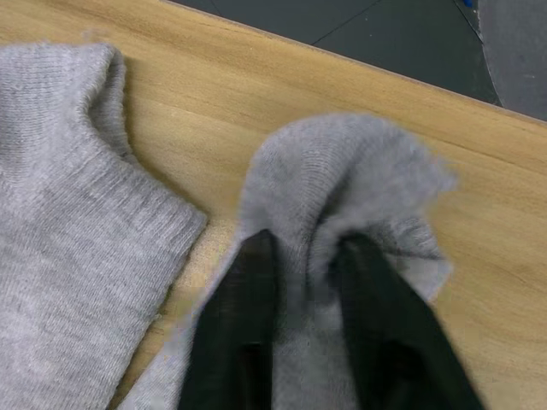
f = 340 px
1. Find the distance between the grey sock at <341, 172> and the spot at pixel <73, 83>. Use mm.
88 millimeters.
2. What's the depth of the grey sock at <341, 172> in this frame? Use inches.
3.5 inches.
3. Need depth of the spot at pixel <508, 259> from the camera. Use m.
0.119 meters.
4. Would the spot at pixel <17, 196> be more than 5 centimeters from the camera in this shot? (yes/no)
Yes.
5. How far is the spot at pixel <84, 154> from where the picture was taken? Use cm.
9.7 centimeters.
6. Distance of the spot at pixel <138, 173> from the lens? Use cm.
10.3 centimeters.
